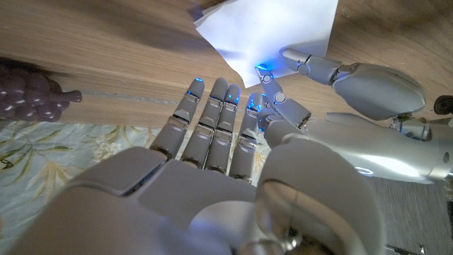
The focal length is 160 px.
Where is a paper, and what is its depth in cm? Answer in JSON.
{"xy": [250, 28], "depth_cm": 15.0}
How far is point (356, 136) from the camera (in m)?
0.145
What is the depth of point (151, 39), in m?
0.161
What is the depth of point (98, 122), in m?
0.450
